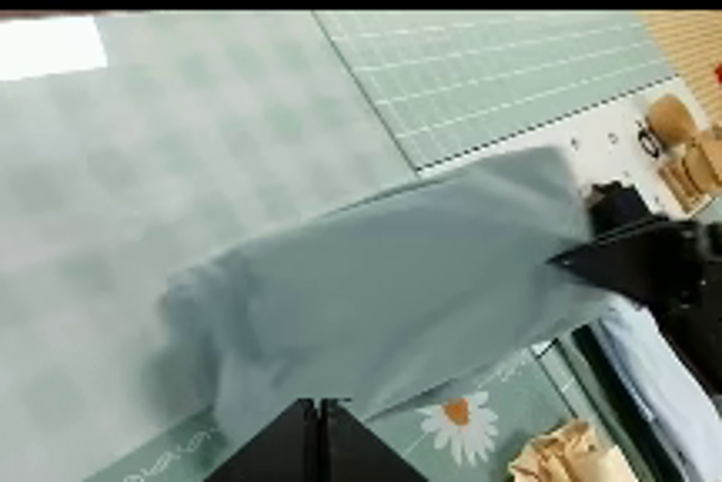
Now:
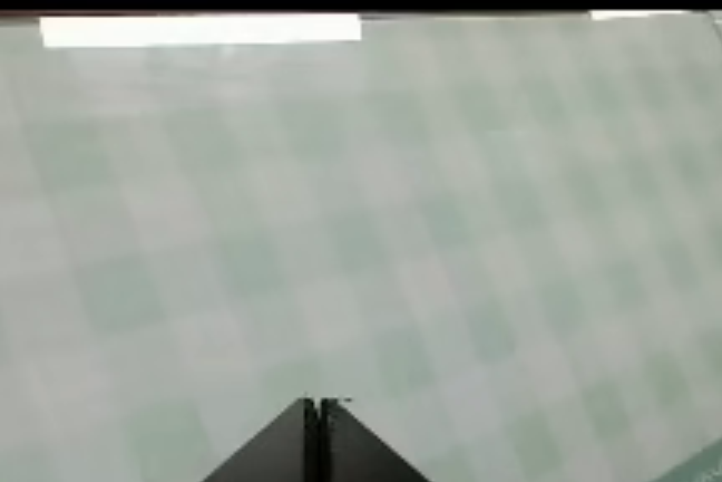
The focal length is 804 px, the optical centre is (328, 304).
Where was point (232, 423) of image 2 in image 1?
out of view
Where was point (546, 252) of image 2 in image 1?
[135, 205]
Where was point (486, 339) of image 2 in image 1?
[75, 281]
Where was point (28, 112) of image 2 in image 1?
out of view
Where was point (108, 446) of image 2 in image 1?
out of view
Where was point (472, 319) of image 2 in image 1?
[60, 266]
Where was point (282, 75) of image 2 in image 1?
out of view
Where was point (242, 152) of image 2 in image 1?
out of view
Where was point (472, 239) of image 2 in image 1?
[57, 200]
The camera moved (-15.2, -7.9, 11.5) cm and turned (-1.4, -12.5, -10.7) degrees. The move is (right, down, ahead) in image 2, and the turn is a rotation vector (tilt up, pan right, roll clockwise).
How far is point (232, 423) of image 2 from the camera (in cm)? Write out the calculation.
Same point in image 1: out of view, so can't triangulate
Estimated depth ≈ 41.5 cm
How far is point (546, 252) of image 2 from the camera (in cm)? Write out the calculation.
Same point in image 1: (135, 205)
Lens distortion: small
Corrected for the turn = (135, 205) rotated by (1.4, 12.5, 10.7) degrees = (336, 170)
Disparity in x = 336 - 546 = -210 px
Pixels from centre = 336 - 328 = 8 px
Depth = (focal length * move right - pixels from centre * move ahead) / disparity = (804 * (-15.2) - 8 * 11.5) / (-210) = (-12220.8 - 92) / (-210) = -12312.8 / (-210) = 58.6 cm
